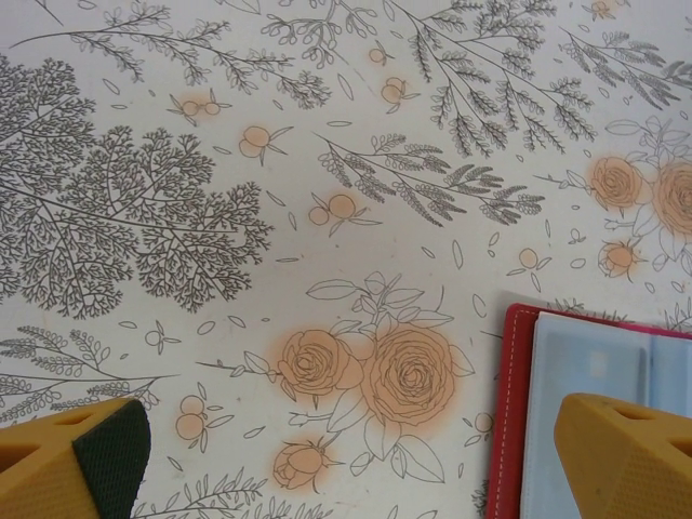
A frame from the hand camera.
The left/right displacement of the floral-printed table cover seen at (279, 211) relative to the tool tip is 1.2 in left.
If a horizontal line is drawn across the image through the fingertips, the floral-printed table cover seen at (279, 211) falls above it.
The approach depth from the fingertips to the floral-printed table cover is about 4.1 in.
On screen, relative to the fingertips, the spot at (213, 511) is lower.
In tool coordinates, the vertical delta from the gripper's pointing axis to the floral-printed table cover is 0.5 in up.
